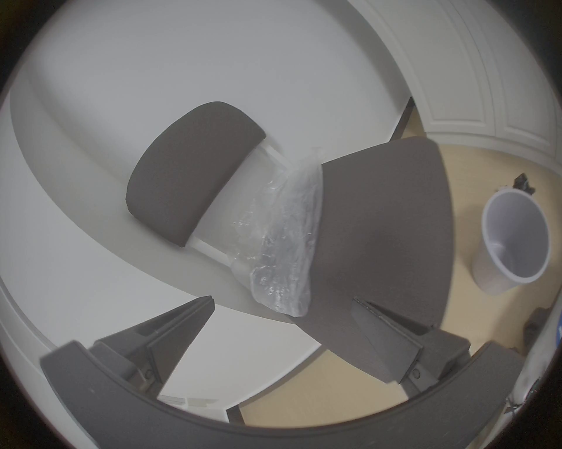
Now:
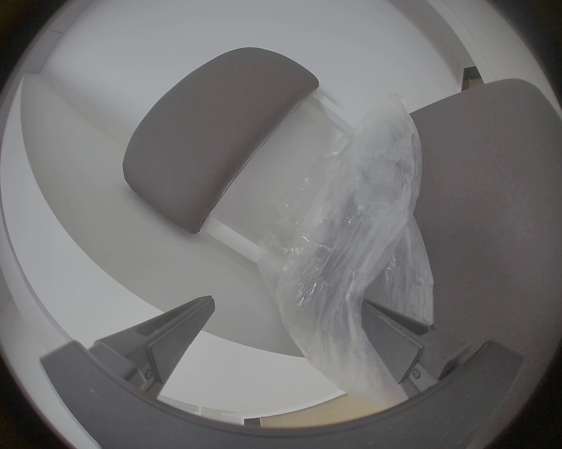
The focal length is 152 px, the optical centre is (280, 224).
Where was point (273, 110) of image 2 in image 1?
[231, 164]
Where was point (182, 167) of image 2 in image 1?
[175, 205]
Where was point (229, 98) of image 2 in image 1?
[203, 156]
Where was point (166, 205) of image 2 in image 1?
[165, 230]
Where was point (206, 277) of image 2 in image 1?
[196, 272]
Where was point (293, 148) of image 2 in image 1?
[245, 183]
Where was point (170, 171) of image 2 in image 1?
[167, 208]
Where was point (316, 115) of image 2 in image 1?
[263, 158]
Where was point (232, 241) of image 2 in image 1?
[207, 251]
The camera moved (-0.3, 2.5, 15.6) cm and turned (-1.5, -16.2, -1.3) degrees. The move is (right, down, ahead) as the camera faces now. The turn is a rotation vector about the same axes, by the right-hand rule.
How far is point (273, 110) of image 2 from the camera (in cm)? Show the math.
Same point in image 1: (231, 164)
Lens distortion: too large to triangulate
Estimated depth: about 20.6 cm
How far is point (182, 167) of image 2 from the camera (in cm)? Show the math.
Same point in image 1: (175, 205)
Lens distortion: too large to triangulate
Estimated depth: about 17.5 cm
